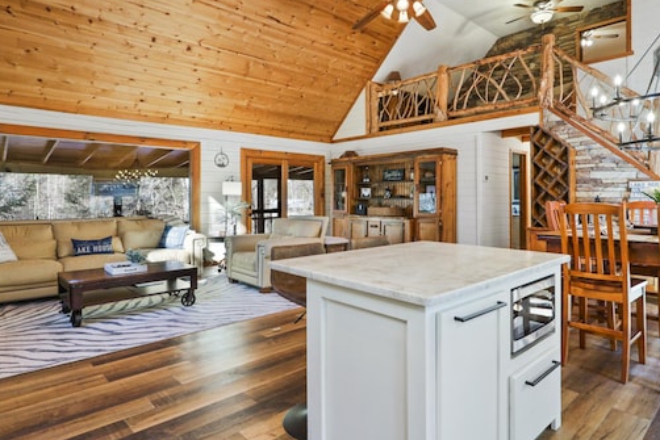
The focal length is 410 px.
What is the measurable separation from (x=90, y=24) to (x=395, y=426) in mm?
5302

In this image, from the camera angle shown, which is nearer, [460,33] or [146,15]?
[146,15]

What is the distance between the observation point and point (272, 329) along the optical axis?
3.81m

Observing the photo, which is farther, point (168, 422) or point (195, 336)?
point (195, 336)

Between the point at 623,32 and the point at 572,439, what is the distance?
25.1 feet

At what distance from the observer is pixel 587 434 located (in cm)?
212

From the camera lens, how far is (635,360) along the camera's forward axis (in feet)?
10.0

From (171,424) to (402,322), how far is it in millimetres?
1568

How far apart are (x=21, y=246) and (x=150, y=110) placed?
8.14ft

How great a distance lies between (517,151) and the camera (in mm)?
7039

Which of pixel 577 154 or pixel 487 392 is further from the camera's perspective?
pixel 577 154

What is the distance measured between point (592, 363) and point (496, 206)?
12.4 feet

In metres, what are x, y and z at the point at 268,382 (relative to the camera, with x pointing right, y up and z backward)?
(-0.39, -1.05, -2.73)

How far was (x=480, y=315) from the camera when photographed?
60.0 inches

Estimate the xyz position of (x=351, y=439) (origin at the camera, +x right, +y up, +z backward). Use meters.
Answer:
(0.08, -0.84, -1.62)

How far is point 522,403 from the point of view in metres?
1.81

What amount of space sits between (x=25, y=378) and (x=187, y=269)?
1.89m

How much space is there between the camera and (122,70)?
17.7 ft

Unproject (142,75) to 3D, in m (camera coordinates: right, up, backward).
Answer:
(-2.56, 1.99, -5.59)

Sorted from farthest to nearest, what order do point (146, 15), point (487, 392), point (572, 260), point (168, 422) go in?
point (146, 15) > point (572, 260) > point (168, 422) > point (487, 392)

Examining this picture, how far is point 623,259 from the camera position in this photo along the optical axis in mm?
2672

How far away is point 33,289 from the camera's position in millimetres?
4788

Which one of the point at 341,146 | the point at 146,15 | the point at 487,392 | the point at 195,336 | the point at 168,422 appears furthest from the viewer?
the point at 341,146
